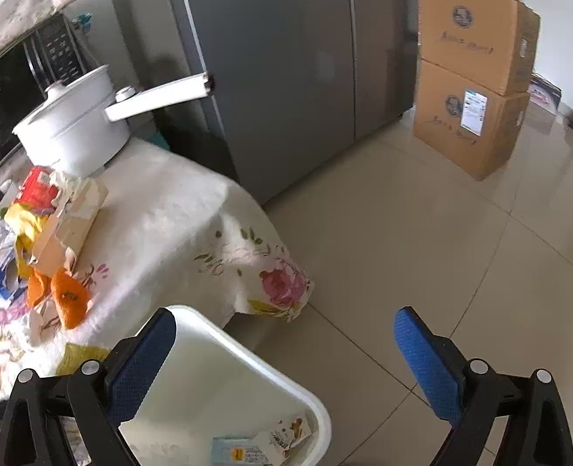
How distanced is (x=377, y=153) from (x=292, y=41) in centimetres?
48.6

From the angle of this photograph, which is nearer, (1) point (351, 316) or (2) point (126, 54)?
(1) point (351, 316)

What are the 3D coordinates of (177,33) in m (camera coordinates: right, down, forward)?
(-0.194, -0.357, 0.356)

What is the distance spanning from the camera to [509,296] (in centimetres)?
45.7

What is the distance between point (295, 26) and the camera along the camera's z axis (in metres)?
0.423

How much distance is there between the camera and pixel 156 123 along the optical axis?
0.814 meters

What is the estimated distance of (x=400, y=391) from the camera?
39.2 centimetres

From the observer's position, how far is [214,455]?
0.330m

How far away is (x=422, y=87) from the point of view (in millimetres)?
714

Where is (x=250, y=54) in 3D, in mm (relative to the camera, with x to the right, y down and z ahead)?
(-64, -321, 407)

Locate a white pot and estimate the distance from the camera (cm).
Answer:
(72, 126), 31.9 cm

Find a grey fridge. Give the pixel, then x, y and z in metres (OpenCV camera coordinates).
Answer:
(286, 51), at (0.000, -0.361, 0.449)

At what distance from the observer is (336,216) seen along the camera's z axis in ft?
2.187

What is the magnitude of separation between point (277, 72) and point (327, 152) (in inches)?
11.73

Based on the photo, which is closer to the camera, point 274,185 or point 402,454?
point 402,454

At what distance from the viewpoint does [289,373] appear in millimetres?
443

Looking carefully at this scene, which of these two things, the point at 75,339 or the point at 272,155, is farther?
the point at 272,155

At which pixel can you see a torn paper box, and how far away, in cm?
(68, 230), 23.2 cm

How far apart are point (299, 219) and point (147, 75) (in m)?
0.635

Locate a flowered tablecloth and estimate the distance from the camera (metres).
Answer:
(182, 230), 0.272 metres

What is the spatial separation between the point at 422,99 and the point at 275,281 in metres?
0.793
